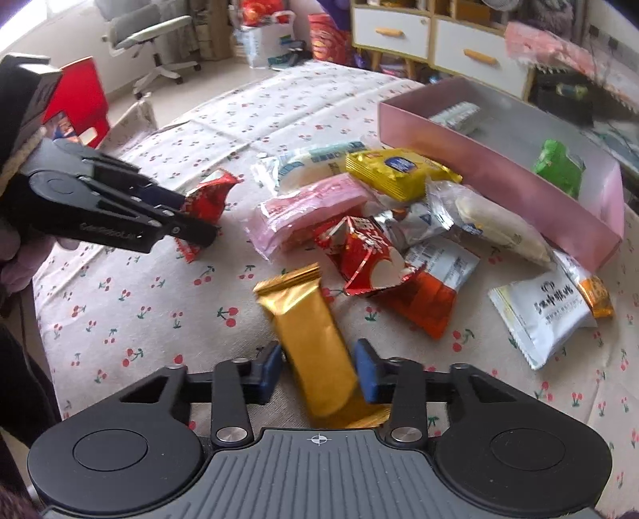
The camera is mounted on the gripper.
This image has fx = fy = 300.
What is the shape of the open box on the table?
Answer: Rectangular
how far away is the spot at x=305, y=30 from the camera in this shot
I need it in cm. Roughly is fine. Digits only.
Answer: 130
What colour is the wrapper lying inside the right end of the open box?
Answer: The wrapper is green.
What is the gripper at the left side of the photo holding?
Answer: A red wrapped packet
